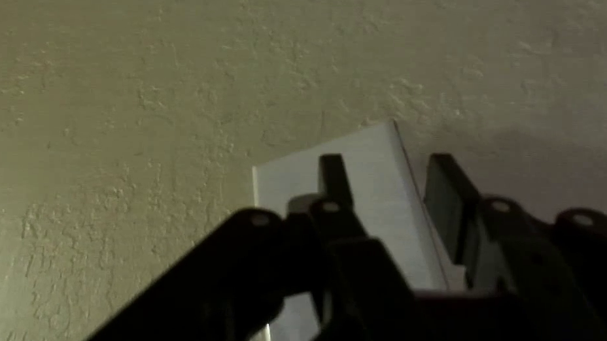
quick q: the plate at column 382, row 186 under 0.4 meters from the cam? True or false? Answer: True
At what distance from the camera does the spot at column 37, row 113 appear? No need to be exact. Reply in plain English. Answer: About 0.38 meters.
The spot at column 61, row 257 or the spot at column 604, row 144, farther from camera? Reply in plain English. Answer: The farther one is the spot at column 61, row 257.
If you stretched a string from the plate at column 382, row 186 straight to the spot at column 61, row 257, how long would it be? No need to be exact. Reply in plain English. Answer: They're about 0.20 meters apart.
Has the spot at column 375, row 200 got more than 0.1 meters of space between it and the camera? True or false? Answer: True
